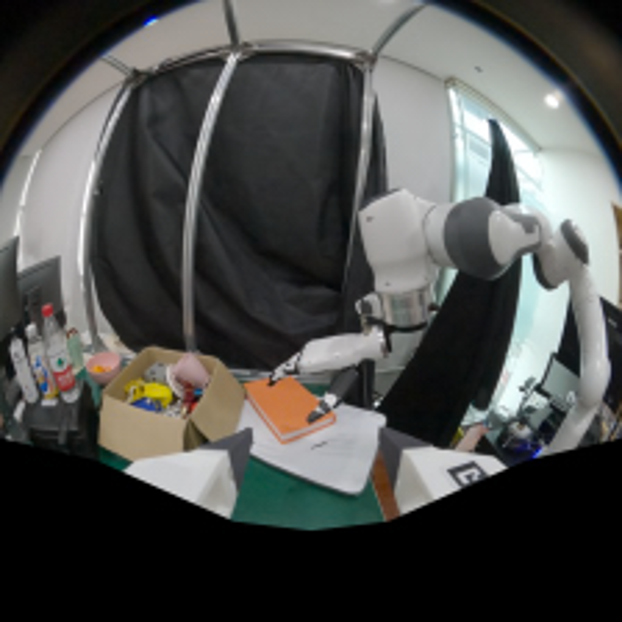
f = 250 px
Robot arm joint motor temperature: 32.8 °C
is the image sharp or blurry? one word Blurry
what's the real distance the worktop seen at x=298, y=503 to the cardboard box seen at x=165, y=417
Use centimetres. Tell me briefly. I get 31.1cm.
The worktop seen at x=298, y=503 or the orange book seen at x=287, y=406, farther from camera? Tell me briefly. The orange book is farther.
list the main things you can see A white robot arm, an orange book, a white board, an open cardboard box of items, some bottles, monitors and black curtains.
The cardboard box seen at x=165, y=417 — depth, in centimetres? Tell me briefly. The cardboard box seen at x=165, y=417 sits about 38.5cm away.
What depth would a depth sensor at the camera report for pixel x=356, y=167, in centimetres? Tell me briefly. Maybe 62.1cm.
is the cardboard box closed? No, its top is open and items are visible inside.
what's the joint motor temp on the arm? 32.8 °C
